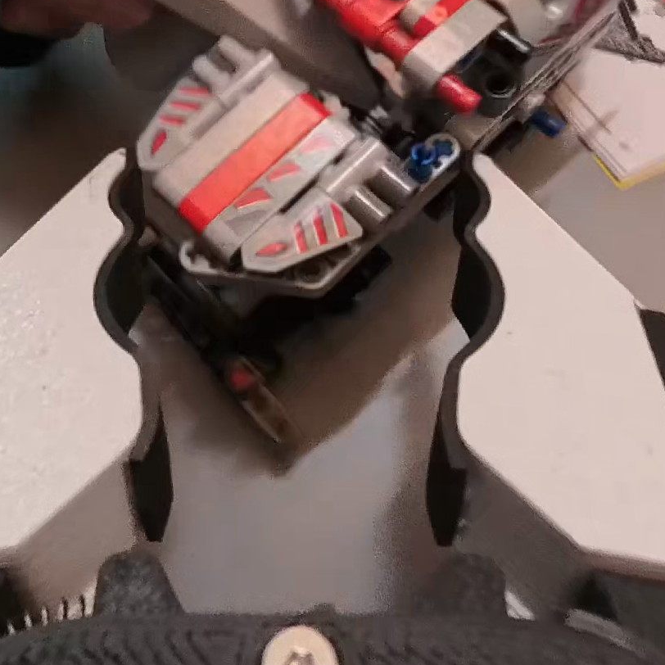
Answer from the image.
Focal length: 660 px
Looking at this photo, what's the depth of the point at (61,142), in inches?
About 9 in
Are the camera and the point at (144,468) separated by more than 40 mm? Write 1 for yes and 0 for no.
1
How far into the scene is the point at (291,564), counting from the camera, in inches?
About 7 in
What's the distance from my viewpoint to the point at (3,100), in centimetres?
About 22 cm
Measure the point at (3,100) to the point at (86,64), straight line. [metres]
About 0.03 m
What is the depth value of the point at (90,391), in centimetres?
About 8 cm
